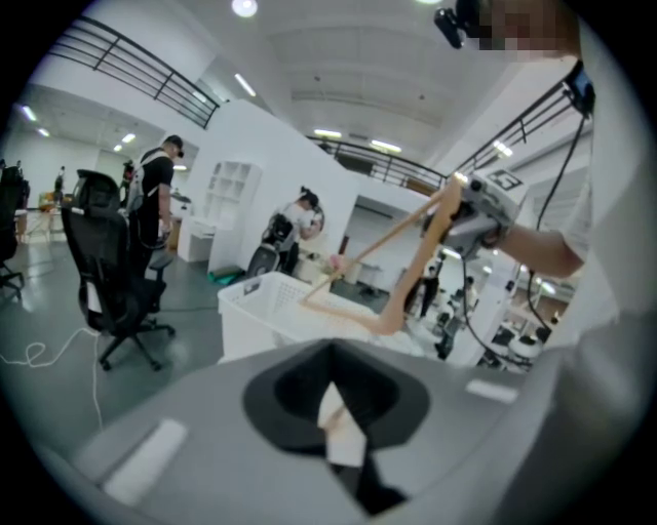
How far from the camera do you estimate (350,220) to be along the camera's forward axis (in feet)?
14.85

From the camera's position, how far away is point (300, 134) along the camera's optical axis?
83.47 inches

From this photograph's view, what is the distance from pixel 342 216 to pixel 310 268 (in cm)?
91.9

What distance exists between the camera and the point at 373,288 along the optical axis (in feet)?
14.06

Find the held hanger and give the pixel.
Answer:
(395,270)

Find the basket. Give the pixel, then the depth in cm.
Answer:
(261,307), 45.0 cm

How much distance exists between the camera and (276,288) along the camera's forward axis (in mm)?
498

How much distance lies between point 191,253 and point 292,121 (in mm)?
6615

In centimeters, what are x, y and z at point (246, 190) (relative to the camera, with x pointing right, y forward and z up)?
(-133.8, 217.5, 117.2)

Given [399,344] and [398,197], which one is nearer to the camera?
[399,344]

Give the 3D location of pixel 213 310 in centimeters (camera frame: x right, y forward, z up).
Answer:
(-128.7, 142.1, -52.2)

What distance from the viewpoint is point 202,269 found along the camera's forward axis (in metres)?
2.10

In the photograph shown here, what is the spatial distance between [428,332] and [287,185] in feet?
12.42

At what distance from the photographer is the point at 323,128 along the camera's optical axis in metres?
5.58

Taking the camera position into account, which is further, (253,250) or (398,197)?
(398,197)

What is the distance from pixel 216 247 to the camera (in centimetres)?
200.4

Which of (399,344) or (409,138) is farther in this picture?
(409,138)

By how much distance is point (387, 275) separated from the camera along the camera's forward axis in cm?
458.0

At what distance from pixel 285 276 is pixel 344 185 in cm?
208.6
